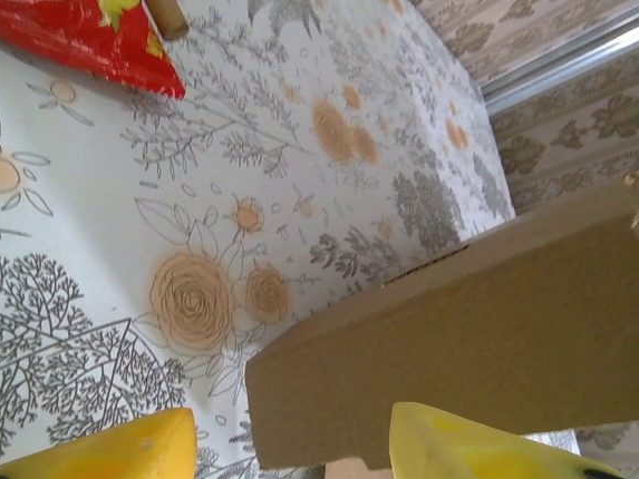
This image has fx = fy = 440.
Is the gripper going to be short of the cardboard at 511,334 even after moving 50 mm in the direction it points? Yes or no?
No
In the direction the gripper is pointing, how far off is the red snack packet in millimeters?
Approximately 99 mm
Which way is the cardboard at 511,334 from the fingertips, left or right, and how far in millimeters?
58 mm to the right
